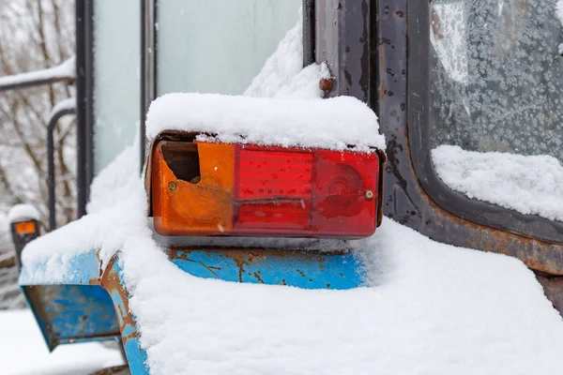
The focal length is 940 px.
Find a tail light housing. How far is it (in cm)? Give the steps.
Location: (264, 190)
Edge pixels: (149, 185), (380, 196)
Span in pixels = √((380 - 149)² + (196 - 185)²) = 231 px
Actual span ≈ 22.5 cm
Depth = focal length · actual span / span in pixels = 940 · 22.5 / 231 = 91.6 cm
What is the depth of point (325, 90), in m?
1.03
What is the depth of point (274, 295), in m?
0.90
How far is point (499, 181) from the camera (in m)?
1.08
